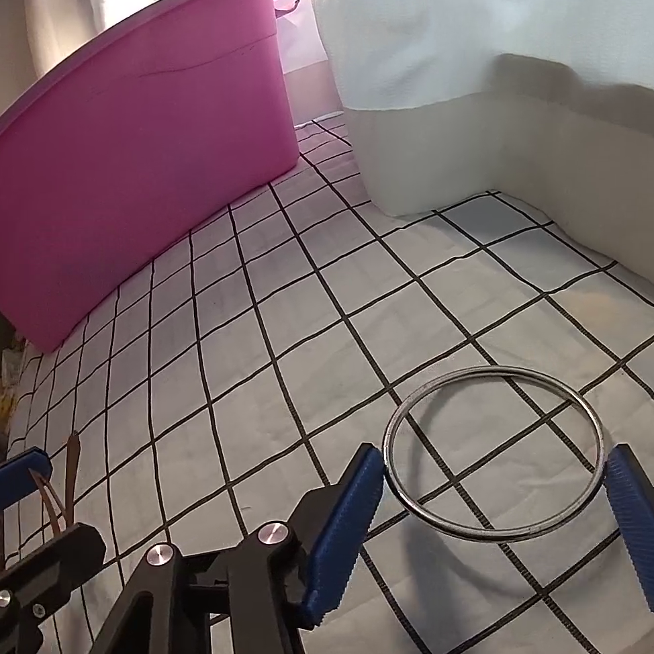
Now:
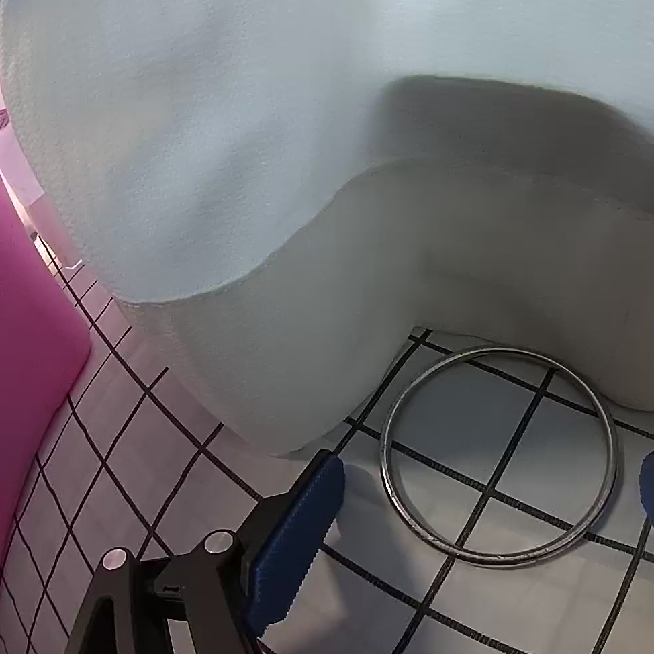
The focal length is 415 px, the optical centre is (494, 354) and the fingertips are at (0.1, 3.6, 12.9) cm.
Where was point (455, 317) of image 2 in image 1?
[511, 185]
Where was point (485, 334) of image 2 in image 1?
[523, 197]
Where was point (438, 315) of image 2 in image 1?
[504, 183]
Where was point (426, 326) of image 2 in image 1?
[497, 189]
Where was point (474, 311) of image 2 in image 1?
[520, 181]
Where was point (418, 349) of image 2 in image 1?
[489, 197]
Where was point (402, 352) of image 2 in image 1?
[479, 193]
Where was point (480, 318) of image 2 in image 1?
[522, 185]
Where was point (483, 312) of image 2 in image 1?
[524, 182]
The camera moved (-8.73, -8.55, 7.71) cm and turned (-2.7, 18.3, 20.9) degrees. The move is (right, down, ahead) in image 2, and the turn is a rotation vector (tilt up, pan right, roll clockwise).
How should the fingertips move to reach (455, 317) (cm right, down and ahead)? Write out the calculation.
In image 1: (511, 185)
Lens distortion: small
Without the rotation = (511, 185) rotated by (2.7, -18.3, -20.9) degrees = (305, 181)
Parallax in x = 305 - 455 = -150 px
Pixels from centre = 305 - 494 = -189 px
Depth = (focal length * move right - pixels from centre * move ahead) / parallax = (415 * (-8.73) - (-189) * 7.71) / (-150) = (-3622.95 - (-1457.19)) / (-150) = -2165.76 / (-150) = 14.4 cm
Right of the camera = (x - centre x) * depth / focal length = (455 - 494) * 14.4 / 415 = -1.4 cm
Down from the camera = (y - centre y) * depth / focal length = (317 - 354) * 14.4 / 415 = -1.3 cm
From the fingertips = (right, down, depth) - fingertips = (-1.4, -1.3, 14.4) - (0.1, 3.6, 12.9) = (-1.5, -4.9, 1.5) cm
Between the fingers? no
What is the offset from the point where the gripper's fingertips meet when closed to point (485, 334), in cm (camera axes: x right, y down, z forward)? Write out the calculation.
In image 1: (523, 197)
Lens distortion: small
Without the rotation = (523, 197) rotated by (2.7, -18.3, -20.9) degrees = (323, 191)
Parallax in x = 323 - 485 = -162 px
Pixels from centre = 323 - 494 = -171 px
Depth = (focal length * move right - pixels from centre * move ahead) / parallax = (415 * (-8.73) - (-171) * 7.71) / (-162) = (-3622.95 - (-1318.41)) / (-162) = -2304.54 / (-162) = 14.2 cm
Right of the camera = (x - centre x) * depth / focal length = (485 - 494) * 14.2 / 415 = -0.3 cm
Down from the camera = (y - centre y) * depth / focal length = (334 - 354) * 14.2 / 415 = -0.7 cm
From the fingertips = (right, down, depth) - fingertips = (-0.3, -0.7, 14.2) - (0.1, 3.6, 12.9) = (-0.4, -4.3, 1.3) cm
Between the fingers? no
